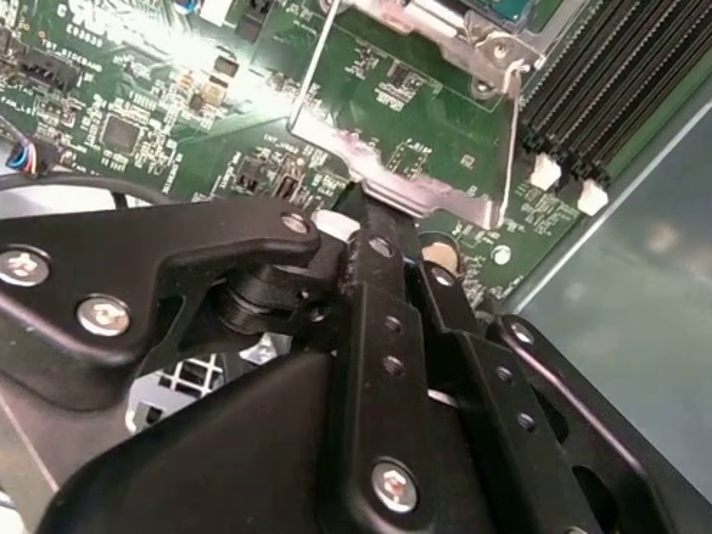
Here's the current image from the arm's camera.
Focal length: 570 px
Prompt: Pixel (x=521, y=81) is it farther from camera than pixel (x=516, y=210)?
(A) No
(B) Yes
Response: (A)

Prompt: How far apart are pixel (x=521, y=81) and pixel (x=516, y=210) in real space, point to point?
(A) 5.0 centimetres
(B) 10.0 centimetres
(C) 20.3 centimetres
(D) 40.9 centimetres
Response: (A)

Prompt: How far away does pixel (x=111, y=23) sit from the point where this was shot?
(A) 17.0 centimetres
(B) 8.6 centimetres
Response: (A)

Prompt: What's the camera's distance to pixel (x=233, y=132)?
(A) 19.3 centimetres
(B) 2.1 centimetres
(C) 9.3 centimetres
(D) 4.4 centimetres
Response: (A)

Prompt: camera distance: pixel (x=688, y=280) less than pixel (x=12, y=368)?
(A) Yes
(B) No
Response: (B)

